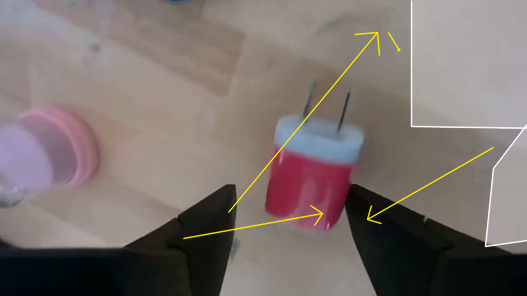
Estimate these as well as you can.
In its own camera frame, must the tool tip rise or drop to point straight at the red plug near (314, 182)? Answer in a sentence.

I'd say up.

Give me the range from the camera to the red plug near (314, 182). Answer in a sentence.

The camera is 92 millimetres from the red plug near (314, 182).

